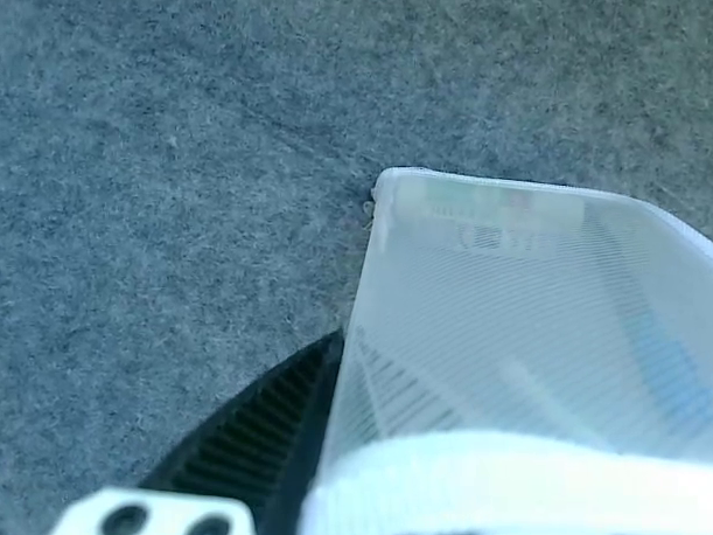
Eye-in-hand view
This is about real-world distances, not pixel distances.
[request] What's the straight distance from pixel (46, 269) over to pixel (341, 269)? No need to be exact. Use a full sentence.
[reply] The real-world distance between pixel (46, 269) and pixel (341, 269) is approximately 12 centimeters.
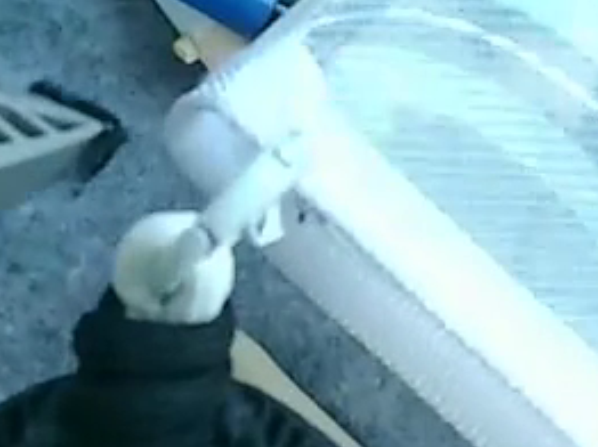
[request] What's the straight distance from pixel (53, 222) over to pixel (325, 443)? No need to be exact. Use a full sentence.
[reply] The real-world distance between pixel (53, 222) and pixel (325, 443) is approximately 9 centimeters.
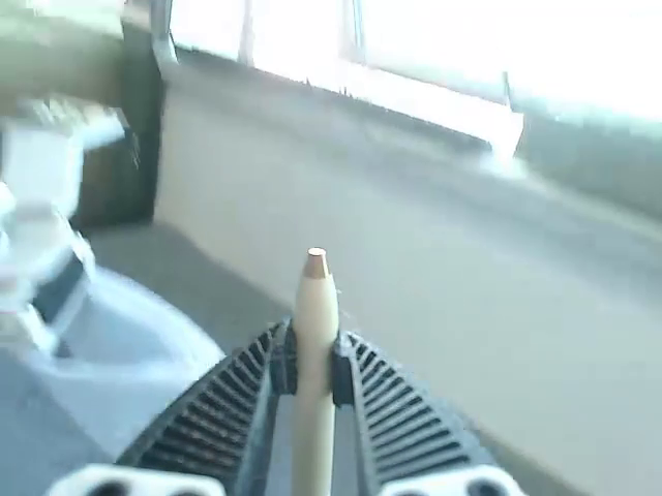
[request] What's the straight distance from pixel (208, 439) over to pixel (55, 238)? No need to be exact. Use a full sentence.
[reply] The real-world distance between pixel (208, 439) and pixel (55, 238) is approximately 16 centimeters.
